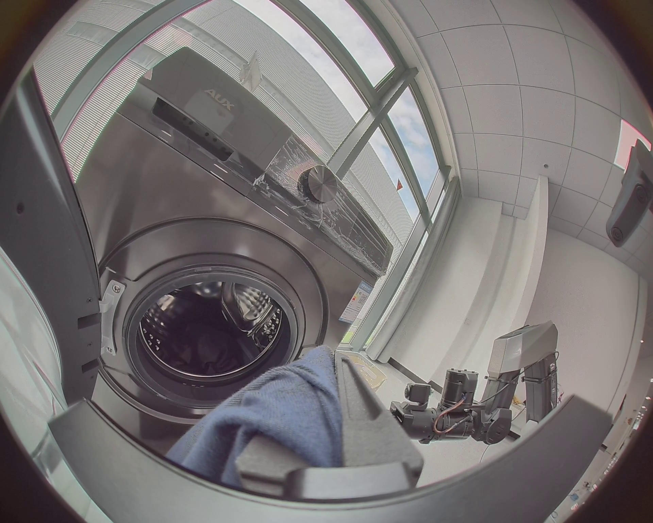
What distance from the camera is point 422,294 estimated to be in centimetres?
231.0

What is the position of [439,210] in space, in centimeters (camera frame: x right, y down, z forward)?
(164.0, -73.8, 225.5)

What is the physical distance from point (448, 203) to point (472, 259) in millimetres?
883

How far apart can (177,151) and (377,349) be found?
2350 mm

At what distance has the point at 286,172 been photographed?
22.8 centimetres

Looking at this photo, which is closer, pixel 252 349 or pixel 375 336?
pixel 252 349

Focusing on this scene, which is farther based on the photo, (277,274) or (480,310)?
(480,310)

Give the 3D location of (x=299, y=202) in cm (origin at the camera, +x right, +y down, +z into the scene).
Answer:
(-4.0, -8.7, 25.3)

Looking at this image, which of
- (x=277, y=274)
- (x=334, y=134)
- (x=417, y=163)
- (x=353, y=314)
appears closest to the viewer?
(x=277, y=274)

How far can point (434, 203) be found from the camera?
2149mm

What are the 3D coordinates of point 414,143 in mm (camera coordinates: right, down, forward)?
(940, -1262, 1556)

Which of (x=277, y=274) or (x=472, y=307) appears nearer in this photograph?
(x=277, y=274)

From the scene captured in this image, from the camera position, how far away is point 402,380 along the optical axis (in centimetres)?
182.0

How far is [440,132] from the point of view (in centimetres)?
162.4

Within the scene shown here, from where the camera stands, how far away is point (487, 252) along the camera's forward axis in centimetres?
196.2

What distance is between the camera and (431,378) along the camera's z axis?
6.395 feet

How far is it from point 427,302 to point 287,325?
96.97 inches

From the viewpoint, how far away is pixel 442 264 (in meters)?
2.288

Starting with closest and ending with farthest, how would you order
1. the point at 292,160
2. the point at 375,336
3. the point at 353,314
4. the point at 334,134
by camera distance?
the point at 292,160 < the point at 353,314 < the point at 334,134 < the point at 375,336

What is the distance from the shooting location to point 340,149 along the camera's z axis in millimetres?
1091

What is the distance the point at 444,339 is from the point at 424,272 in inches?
37.61

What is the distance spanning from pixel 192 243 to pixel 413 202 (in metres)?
2.274

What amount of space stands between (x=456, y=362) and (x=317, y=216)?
2769mm
